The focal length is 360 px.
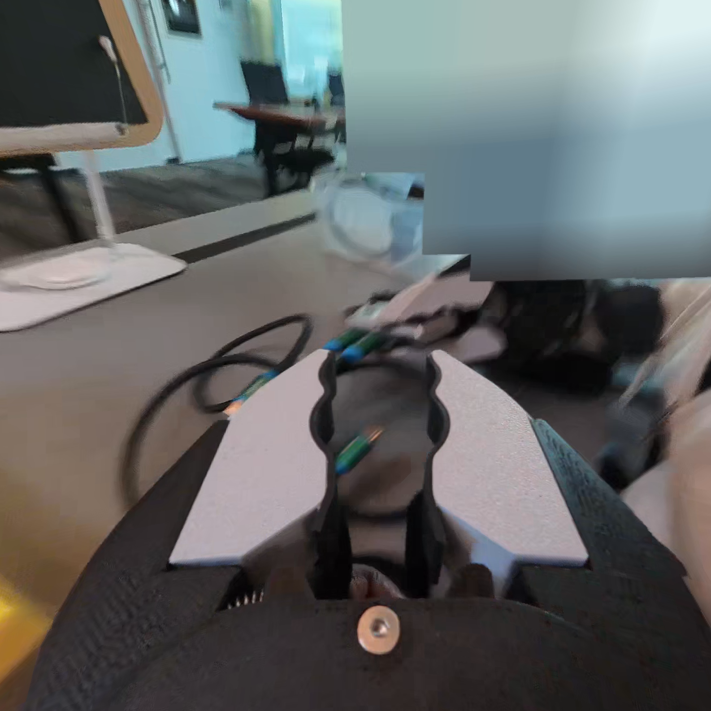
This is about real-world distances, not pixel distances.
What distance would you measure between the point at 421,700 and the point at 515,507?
37 mm

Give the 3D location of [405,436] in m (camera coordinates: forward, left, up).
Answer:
(0.281, -0.041, -0.066)

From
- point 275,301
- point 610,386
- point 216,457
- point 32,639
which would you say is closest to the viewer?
point 216,457

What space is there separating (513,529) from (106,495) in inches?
10.72

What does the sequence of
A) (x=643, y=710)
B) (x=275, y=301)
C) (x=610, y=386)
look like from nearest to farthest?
1. (x=643, y=710)
2. (x=610, y=386)
3. (x=275, y=301)

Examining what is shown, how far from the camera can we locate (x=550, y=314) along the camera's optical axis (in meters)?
0.25

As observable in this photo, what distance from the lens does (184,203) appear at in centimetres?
340.1

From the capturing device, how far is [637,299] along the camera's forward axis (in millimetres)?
172

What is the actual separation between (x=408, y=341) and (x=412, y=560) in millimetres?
143

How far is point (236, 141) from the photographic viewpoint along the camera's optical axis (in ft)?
17.51

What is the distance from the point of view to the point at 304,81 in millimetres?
5266

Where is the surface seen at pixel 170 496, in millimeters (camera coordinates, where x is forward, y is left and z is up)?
(74, 37, -29)

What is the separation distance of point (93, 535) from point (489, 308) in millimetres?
301

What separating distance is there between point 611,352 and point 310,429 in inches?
7.34

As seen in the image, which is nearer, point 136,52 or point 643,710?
point 643,710

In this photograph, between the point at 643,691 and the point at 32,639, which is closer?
the point at 643,691

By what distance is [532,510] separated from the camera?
0.07 m

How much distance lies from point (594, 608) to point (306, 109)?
3076 millimetres

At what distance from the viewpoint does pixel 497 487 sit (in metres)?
0.07

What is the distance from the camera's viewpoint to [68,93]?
427mm

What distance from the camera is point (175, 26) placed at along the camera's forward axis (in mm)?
4349

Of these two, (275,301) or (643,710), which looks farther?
(275,301)

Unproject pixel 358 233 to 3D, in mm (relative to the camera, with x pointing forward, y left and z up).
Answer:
(562, -8, 180)
